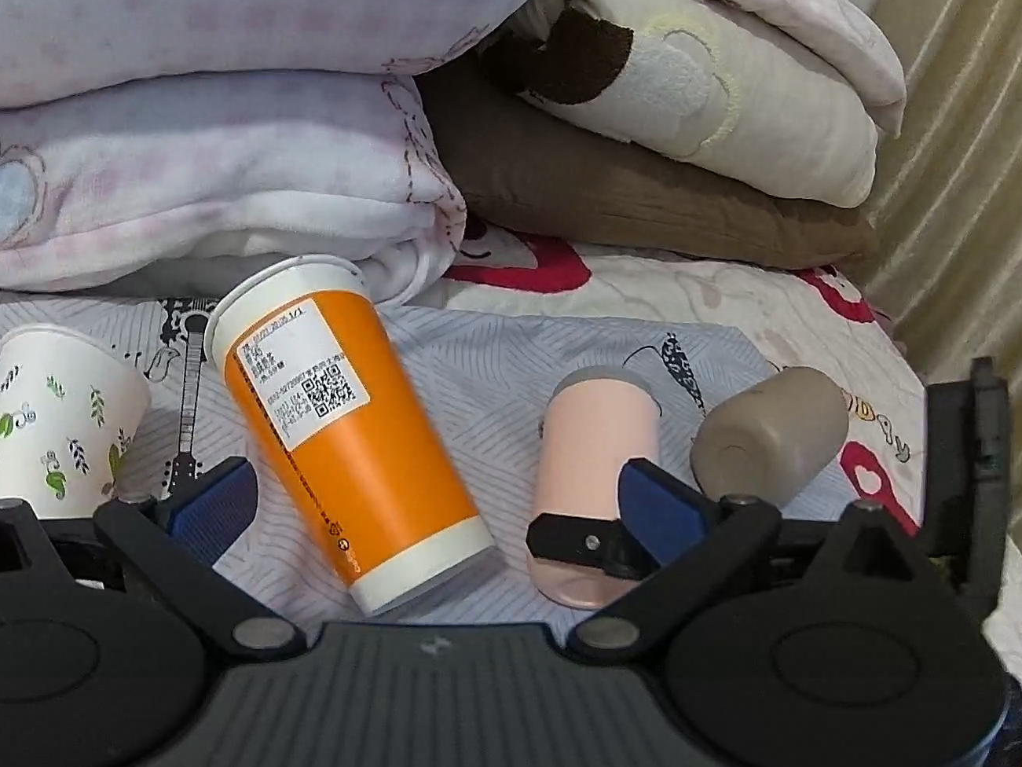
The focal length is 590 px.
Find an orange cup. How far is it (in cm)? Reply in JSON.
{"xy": [347, 431], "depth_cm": 21.0}
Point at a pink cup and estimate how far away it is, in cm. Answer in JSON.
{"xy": [595, 463], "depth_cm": 24.9}
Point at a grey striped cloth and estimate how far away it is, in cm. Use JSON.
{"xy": [489, 353], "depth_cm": 35.5}
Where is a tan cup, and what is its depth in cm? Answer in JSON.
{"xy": [771, 439], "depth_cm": 27.9}
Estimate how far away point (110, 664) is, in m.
0.050
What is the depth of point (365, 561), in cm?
19.6
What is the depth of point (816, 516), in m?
0.332
